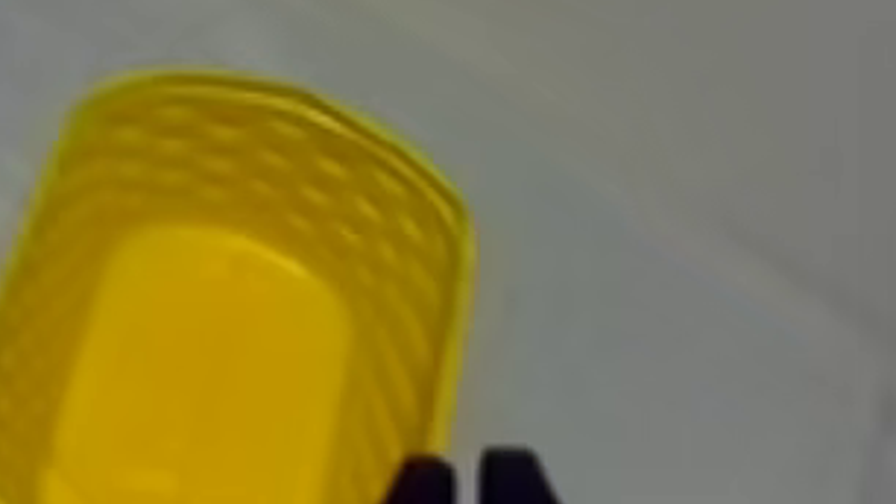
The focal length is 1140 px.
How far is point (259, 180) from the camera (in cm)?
52.0
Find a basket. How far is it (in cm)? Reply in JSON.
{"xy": [209, 370], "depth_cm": 51.0}
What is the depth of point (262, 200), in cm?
53.1
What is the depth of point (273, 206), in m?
0.53
